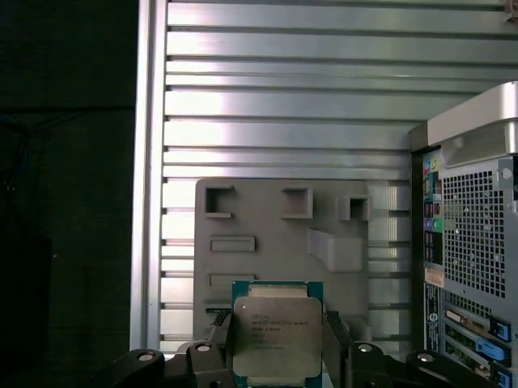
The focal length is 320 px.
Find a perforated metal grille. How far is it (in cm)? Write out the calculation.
Location: (473, 206)
Edges: (472, 173), (475, 288)
Apparent size = √((475 − 472)² + (288 − 173)²) = 115 px
Real size ≈ 11.0 cm
Distance from the camera = focal length × real size / apparent size = 320 × 11.0 / 115 = 30.6 cm
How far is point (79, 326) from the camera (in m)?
1.203
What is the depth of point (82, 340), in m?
1.201
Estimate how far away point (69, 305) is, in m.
1.207
